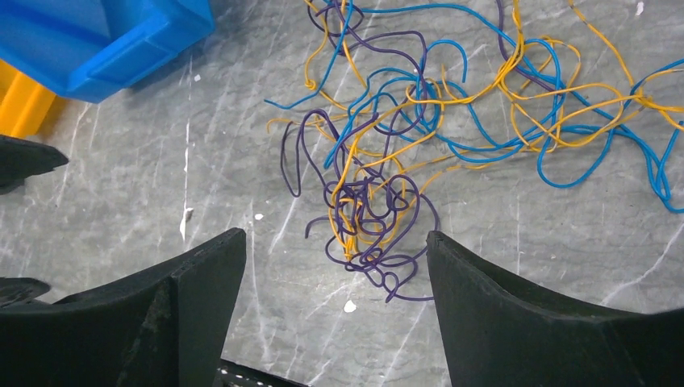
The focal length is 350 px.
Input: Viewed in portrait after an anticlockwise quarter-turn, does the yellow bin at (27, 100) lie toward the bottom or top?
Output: Bottom
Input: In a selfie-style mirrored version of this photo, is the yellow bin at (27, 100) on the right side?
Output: Yes
